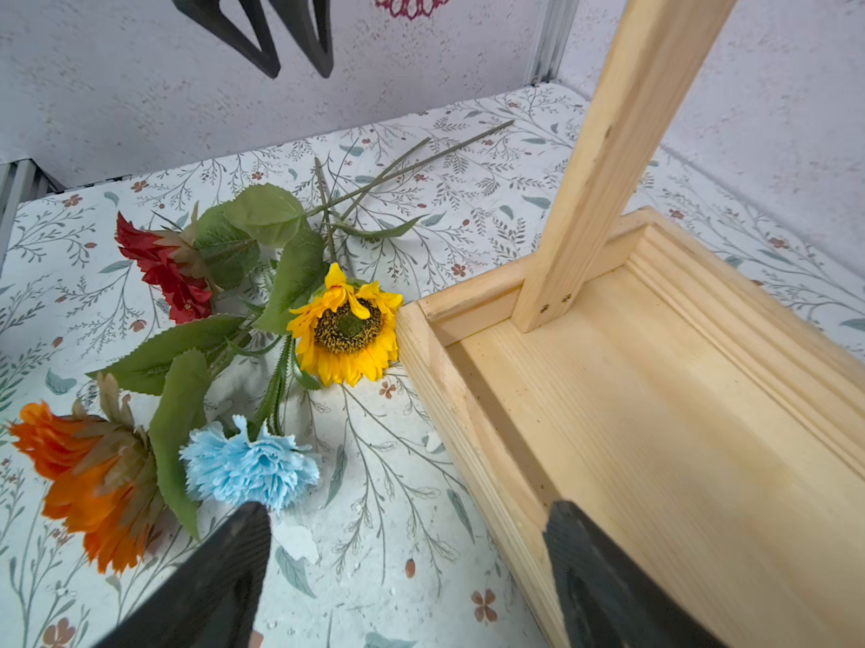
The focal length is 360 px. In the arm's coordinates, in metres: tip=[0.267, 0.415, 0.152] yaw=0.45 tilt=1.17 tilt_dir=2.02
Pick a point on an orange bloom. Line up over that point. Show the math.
Orange bloom: at (89, 453)
Where the gripper would land: (406, 587)
Offset right in the image ~ -0.148 m
Offset up in the image ~ 0.039 m
Image right, in the arm's axes = (cos(yaw), sin(yaw)) = (cos(0.45), sin(0.45)) = (0.900, 0.435)
Image up, in the arm's axes = (-sin(yaw), cos(yaw)) = (-0.435, 0.900)
Move = offset right * image right + offset up * image up = -0.148 * (0.900, 0.435) + 0.039 * (-0.435, 0.900) = (-0.150, -0.029) m
Goal = tip + move = (0.267, 0.415) + (-0.150, -0.029) = (0.117, 0.386) m
Distance to move = sqrt((-0.150)**2 + (-0.029)**2) = 0.153 m
Already lined up (within 0.02 m)? 0.153 >= 0.02, so no
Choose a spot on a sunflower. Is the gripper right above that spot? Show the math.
Sunflower: at (341, 327)
Where the gripper would land: (406, 587)
Offset right in the image ~ -0.047 m
Offset up in the image ~ 0.136 m
Image right, in the arm's axes = (cos(yaw), sin(yaw)) = (cos(0.45), sin(0.45)) = (0.900, 0.435)
Image up, in the arm's axes = (-sin(yaw), cos(yaw)) = (-0.435, 0.900)
Move = offset right * image right + offset up * image up = -0.047 * (0.900, 0.435) + 0.136 * (-0.435, 0.900) = (-0.101, 0.102) m
Goal = tip + move = (0.267, 0.415) + (-0.101, 0.102) = (0.166, 0.517) m
Distance to move = sqrt((-0.101)**2 + 0.102**2) = 0.144 m
Lined up (within 0.02 m)? 0.144 >= 0.02, so no
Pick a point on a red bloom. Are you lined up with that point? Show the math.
Red bloom: at (186, 291)
Where the gripper would land: (406, 587)
Offset right in the image ~ -0.153 m
Offset up in the image ~ 0.150 m
Image right, in the arm's axes = (cos(yaw), sin(yaw)) = (cos(0.45), sin(0.45)) = (0.900, 0.435)
Image up, in the arm's axes = (-sin(yaw), cos(yaw)) = (-0.435, 0.900)
Move = offset right * image right + offset up * image up = -0.153 * (0.900, 0.435) + 0.150 * (-0.435, 0.900) = (-0.203, 0.068) m
Goal = tip + move = (0.267, 0.415) + (-0.203, 0.068) = (0.064, 0.483) m
Distance to move = sqrt((-0.203)**2 + 0.068**2) = 0.214 m
Lined up (within 0.02 m)? 0.214 >= 0.02, so no
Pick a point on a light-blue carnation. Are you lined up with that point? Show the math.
Light-blue carnation: at (237, 471)
Where the gripper would land: (406, 587)
Offset right in the image ~ -0.086 m
Offset up in the image ~ 0.040 m
Image right, in the arm's axes = (cos(yaw), sin(yaw)) = (cos(0.45), sin(0.45)) = (0.900, 0.435)
Image up, in the arm's axes = (-sin(yaw), cos(yaw)) = (-0.435, 0.900)
Move = offset right * image right + offset up * image up = -0.086 * (0.900, 0.435) + 0.040 * (-0.435, 0.900) = (-0.095, -0.001) m
Goal = tip + move = (0.267, 0.415) + (-0.095, -0.001) = (0.172, 0.414) m
Distance to move = sqrt((-0.095)**2 + (-0.001)**2) = 0.095 m
Lined up (within 0.02 m)? 0.095 >= 0.02, so no
